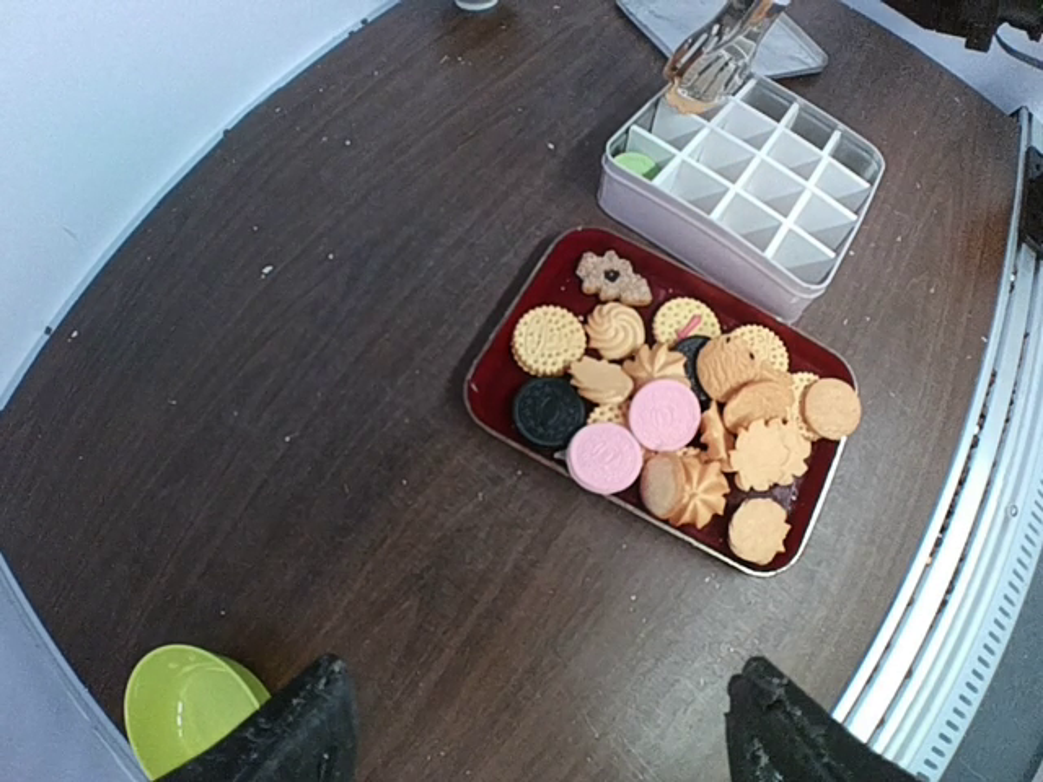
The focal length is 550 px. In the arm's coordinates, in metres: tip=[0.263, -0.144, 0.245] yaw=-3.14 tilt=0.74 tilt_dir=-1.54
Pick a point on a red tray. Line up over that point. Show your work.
Red tray: at (494, 378)
Where the gripper would land: (549, 618)
Offset right in the picture ≈ -0.036 m
Offset up in the picture ≈ 0.151 m
Picture right, in the arm's axes = (cos(yaw), sin(yaw)) = (cos(-3.14), sin(-3.14)) = (-1.000, -0.002)
Picture up, in the arm's axes = (-sin(yaw), cos(yaw)) = (0.002, -1.000)
Move = offset right × picture right + offset up × picture up = -0.036 × (-1.000, -0.002) + 0.151 × (0.002, -1.000) = (0.036, -0.151) m
Goal = tip + move = (0.263, -0.144) + (0.036, -0.151) = (0.299, -0.295) m
Length of the move = √(0.036² + (-0.151)²) = 0.155 m
Lined up before the move (within 0.02 m)? 0.155 ≥ 0.02, so no
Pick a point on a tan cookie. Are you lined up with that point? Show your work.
Tan cookie: at (548, 341)
Where the gripper would land: (549, 618)
Offset right in the picture ≈ -0.001 m
Offset up in the picture ≈ 0.174 m
Picture right, in the arm's axes = (cos(yaw), sin(yaw)) = (cos(-3.14), sin(-3.14)) = (-1.000, -0.002)
Picture up, in the arm's axes = (-sin(yaw), cos(yaw)) = (0.002, -1.000)
Move = offset right × picture right + offset up × picture up = -0.001 × (-1.000, -0.002) + 0.174 × (0.002, -1.000) = (0.001, -0.174) m
Goal = tip + move = (0.263, -0.144) + (0.001, -0.174) = (0.264, -0.318) m
Length of the move = √(0.001² + (-0.174)²) = 0.174 m
Lined up (within 0.02 m)? 0.174 ≥ 0.02, so no
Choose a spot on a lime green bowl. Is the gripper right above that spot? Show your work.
Lime green bowl: at (189, 696)
Where the gripper would land: (549, 618)
Offset right in the picture ≈ -0.239 m
Offset up in the picture ≈ -0.076 m
Picture right, in the arm's axes = (cos(yaw), sin(yaw)) = (cos(-3.14), sin(-3.14)) = (-1.000, -0.002)
Picture up, in the arm's axes = (-sin(yaw), cos(yaw)) = (0.002, -1.000)
Move = offset right × picture right + offset up × picture up = -0.239 × (-1.000, -0.002) + (-0.076) × (0.002, -1.000) = (0.239, 0.076) m
Goal = tip + move = (0.263, -0.144) + (0.239, 0.076) = (0.502, -0.068) m
Length of the move = √(0.239² + 0.076²) = 0.251 m
Lined up (within 0.02 m)? 0.251 ≥ 0.02, so no
